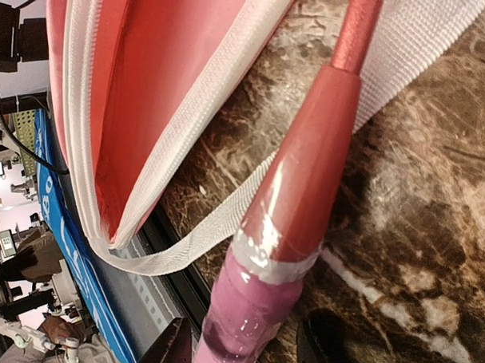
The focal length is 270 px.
Input: is the bag at (145, 71) on the right or left of the robot hand in this shot?
Output: left
Input: On the image's horizontal axis, does the tube at (256, 290) fall left or right of the bag at (145, 71)?
Output: right
Input: Quick check: if the gripper pushes 30 mm straight ahead, do the fingertips stop short of the bag at (145, 71)?
Output: yes
Input: To be placed on the tube at (256, 290), does the bag at (145, 71) have to go down or up in the frame?
Output: down
Input: In comparison to the bag at (145, 71), how is the tube at (256, 290) placed relative to the camera: farther or closer?
Output: closer
